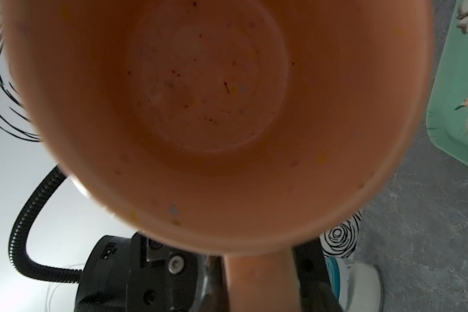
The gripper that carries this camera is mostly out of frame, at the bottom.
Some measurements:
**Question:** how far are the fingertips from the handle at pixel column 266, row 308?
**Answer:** Around 0.02 m, I'd say.

